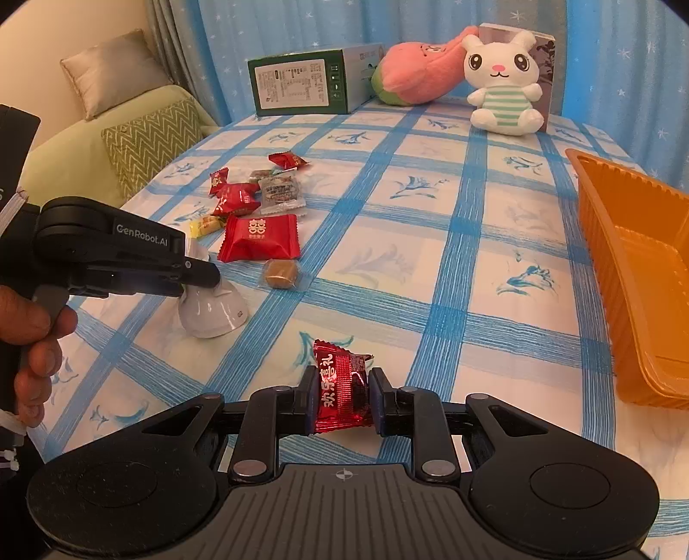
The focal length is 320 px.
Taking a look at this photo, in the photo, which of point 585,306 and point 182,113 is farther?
point 182,113

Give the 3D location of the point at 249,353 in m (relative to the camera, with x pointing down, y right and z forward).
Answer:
(0.037, -0.063, 0.208)

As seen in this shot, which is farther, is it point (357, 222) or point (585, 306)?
point (357, 222)

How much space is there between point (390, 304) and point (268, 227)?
12.0cm

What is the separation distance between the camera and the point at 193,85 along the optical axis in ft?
3.693

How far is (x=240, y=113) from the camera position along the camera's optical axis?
119.8 cm

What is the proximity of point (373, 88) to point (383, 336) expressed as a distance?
0.552 metres

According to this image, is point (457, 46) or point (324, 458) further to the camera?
point (457, 46)

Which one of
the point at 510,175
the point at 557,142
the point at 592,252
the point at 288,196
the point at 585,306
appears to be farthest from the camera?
the point at 557,142

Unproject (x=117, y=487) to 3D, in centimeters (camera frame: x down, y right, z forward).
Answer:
(3.6, -4.3, 4.2)

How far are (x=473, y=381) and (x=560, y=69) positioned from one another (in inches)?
29.57

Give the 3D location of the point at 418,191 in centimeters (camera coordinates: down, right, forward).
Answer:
(-11.2, 7.8, 31.9)

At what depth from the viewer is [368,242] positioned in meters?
0.271

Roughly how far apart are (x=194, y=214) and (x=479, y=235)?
1.000 feet

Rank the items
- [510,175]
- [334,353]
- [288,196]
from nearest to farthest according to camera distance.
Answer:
[334,353]
[288,196]
[510,175]

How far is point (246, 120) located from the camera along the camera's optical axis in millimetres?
570

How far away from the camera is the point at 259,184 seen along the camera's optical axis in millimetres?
338

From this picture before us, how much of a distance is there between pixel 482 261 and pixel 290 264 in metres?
0.153

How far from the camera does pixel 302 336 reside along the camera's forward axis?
214 millimetres

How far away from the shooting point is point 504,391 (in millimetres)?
170

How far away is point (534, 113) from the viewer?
0.356 metres

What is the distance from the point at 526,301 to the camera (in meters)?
0.212

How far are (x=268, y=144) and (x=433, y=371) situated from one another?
1.378ft
